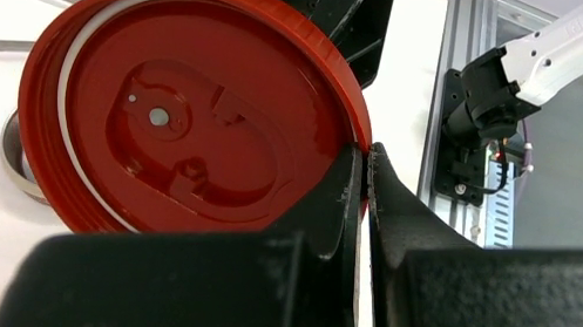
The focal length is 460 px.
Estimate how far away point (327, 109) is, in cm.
14.5
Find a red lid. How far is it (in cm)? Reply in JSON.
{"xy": [210, 106], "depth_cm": 15.2}
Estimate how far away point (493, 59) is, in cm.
51.4
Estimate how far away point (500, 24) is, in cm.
77.6
